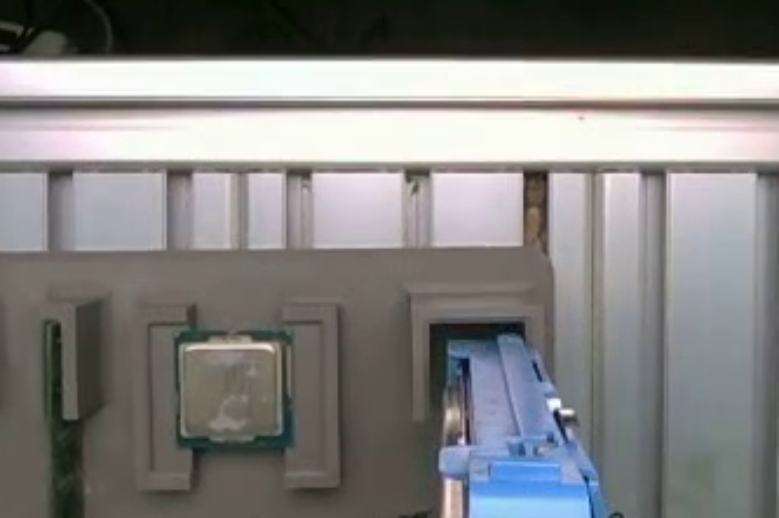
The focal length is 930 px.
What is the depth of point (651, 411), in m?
0.316
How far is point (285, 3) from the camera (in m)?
1.117
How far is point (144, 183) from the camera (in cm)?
30.8
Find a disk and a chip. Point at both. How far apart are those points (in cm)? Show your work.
Disk: pixel (507, 418), depth ≈ 17.7 cm
Chip: pixel (231, 387), depth ≈ 29.1 cm
Difference in the image plane ≈ 8.1 cm
Depth difference = 29.1 - 17.7 = 11.4 cm
Straight-line distance = sqrt(difference in the image plane^2 + depth difference^2) = sqrt(8.1^2 + 11.4^2) = 14.0 cm
